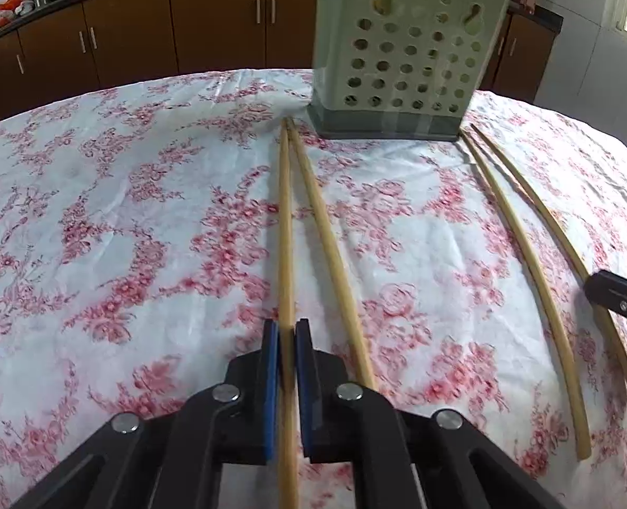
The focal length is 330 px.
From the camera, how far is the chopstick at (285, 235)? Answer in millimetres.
160

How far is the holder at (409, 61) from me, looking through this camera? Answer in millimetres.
185

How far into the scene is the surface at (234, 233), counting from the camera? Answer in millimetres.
161

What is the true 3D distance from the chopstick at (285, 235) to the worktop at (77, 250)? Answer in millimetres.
116

